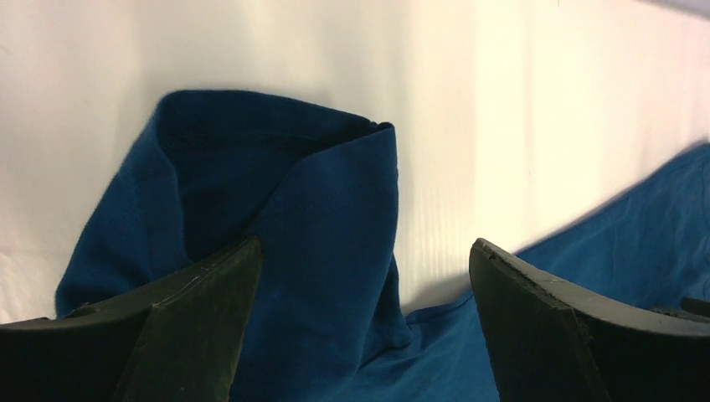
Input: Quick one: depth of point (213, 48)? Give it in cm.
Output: It's roughly 13.9 cm from the lens.
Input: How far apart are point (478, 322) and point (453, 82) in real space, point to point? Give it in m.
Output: I get 0.141 m.
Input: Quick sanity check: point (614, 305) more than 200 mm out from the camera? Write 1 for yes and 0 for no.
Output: 0
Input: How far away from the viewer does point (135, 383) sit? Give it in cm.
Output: Roughly 7.0 cm from the viewpoint.
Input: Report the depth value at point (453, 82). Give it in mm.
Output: 194 mm, roughly.
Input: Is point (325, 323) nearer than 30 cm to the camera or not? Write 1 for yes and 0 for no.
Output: 1
